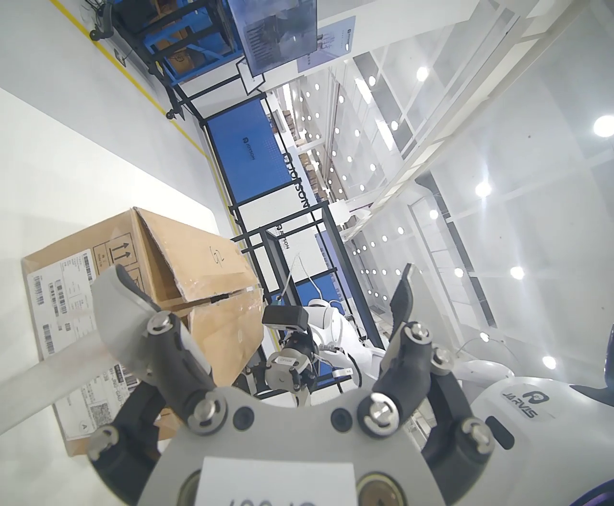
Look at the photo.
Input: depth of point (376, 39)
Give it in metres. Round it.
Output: about 3.21 m
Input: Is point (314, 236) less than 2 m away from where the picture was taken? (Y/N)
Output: N
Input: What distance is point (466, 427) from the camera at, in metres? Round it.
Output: about 0.06 m
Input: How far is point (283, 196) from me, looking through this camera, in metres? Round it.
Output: about 3.45 m
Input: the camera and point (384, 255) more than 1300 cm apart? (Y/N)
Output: N
